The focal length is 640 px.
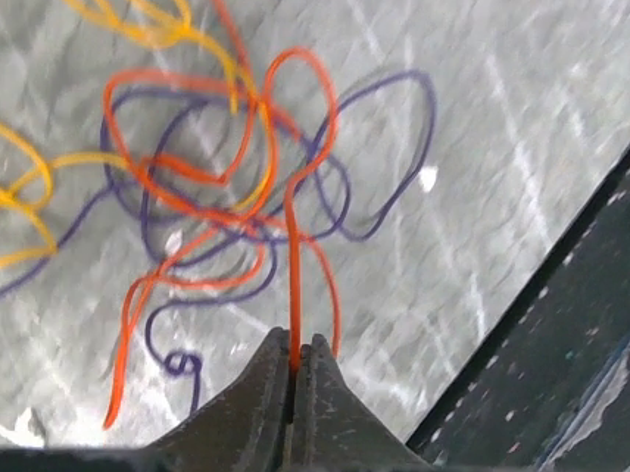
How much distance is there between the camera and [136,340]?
22.4 centimetres

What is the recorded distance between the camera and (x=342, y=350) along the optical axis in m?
0.256

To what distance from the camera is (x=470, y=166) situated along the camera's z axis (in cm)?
27.1

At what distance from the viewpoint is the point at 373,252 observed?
0.257m

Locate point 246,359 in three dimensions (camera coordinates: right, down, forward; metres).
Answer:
(-0.026, 0.047, 0.240)

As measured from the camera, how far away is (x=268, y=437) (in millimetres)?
83

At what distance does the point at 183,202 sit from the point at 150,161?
1.8cm

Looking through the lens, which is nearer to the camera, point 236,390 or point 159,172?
point 236,390

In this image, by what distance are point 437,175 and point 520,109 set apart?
51mm

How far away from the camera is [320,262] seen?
0.248 metres

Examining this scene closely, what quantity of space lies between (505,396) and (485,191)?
3.79 inches

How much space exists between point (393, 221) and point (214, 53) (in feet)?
0.310

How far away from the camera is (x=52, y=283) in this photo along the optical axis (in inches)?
8.32

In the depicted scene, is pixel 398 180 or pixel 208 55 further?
pixel 398 180

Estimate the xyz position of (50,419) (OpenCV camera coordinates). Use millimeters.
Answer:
(-90, 63, 215)

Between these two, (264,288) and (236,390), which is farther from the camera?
(264,288)

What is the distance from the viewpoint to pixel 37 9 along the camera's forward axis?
20.3 centimetres
